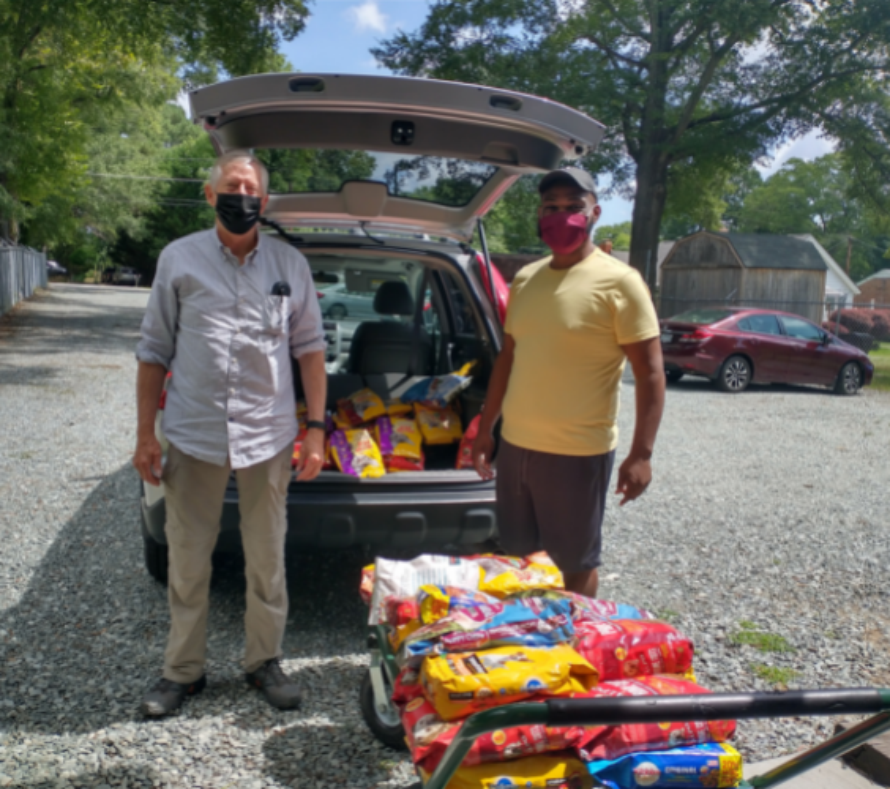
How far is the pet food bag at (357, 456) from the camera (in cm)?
387.1
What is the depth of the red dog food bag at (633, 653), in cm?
224.8
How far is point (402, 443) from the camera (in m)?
4.164
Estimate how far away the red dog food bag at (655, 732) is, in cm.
194.3
